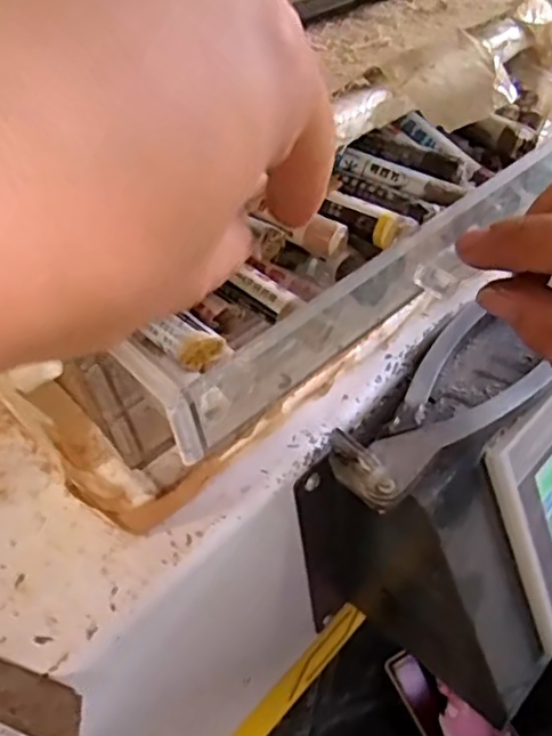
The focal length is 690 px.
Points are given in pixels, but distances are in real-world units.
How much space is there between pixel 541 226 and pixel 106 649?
212 mm

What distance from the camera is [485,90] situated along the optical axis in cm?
24.2

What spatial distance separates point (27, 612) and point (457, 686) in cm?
25.0

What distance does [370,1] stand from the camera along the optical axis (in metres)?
0.275

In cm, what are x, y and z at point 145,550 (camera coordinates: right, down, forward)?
(-4.9, 7.0, 28.2)

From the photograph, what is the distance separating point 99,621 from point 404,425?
142 mm

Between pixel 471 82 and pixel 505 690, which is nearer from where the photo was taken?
pixel 471 82

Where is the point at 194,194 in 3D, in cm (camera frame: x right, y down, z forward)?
(-1.3, -3.1, 12.2)

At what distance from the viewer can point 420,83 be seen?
9.35 inches

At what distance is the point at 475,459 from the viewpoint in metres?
0.307

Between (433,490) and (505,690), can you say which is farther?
(505,690)

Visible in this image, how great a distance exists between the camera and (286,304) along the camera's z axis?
8.75 inches

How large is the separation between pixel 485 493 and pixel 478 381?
5.4 cm

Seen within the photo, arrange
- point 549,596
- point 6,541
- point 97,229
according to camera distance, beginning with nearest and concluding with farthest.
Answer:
point 97,229 → point 6,541 → point 549,596

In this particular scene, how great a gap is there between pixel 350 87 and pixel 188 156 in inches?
5.40

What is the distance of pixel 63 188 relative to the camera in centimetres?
10.3

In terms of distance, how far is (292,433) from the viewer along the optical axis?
30.9 centimetres

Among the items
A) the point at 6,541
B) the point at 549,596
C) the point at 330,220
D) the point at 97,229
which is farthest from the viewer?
the point at 549,596

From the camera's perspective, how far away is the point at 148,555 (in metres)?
0.281

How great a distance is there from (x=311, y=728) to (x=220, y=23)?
2.183ft

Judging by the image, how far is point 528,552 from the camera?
1.115 feet

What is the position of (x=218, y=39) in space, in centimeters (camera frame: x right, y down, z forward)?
(-0.9, -5.9, 12.3)

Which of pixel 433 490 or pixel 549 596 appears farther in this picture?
pixel 549 596
